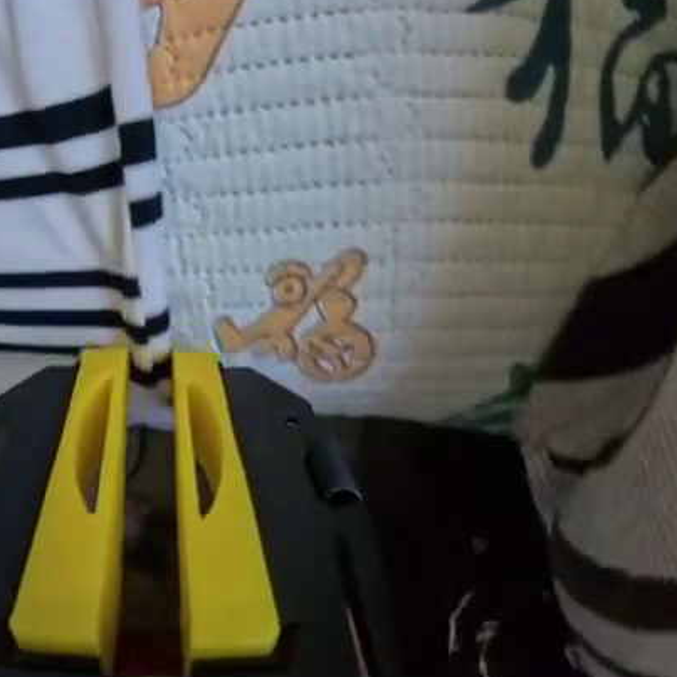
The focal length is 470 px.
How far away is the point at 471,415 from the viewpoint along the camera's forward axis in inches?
10.21

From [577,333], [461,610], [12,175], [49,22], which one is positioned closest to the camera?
[49,22]

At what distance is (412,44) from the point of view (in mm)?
160

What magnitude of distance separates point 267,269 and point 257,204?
0.027 meters

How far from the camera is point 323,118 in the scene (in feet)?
0.555

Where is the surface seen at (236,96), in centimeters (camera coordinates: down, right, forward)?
(-9.0, -3.2, 16.2)

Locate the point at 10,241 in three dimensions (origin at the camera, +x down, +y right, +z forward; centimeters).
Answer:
(-4.5, -13.5, 16.4)

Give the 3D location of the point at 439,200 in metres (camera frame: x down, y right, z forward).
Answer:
(-0.053, 0.042, 0.187)

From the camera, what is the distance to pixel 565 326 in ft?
0.725

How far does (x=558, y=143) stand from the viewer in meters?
0.181

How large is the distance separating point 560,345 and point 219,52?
19.1 cm

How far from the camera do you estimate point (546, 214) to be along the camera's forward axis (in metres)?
0.194

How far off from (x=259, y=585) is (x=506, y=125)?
0.590 ft

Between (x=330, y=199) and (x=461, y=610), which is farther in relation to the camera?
(x=461, y=610)

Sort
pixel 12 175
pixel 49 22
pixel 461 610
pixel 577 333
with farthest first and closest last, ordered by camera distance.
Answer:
pixel 461 610
pixel 577 333
pixel 12 175
pixel 49 22

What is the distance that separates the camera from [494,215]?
0.193 m

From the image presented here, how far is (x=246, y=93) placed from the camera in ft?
0.530

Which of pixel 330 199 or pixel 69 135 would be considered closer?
pixel 69 135

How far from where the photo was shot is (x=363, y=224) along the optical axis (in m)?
0.189

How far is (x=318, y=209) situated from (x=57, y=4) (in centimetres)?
12.1

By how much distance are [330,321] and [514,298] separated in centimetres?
8.3

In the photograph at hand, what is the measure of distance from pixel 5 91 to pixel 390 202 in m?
0.155
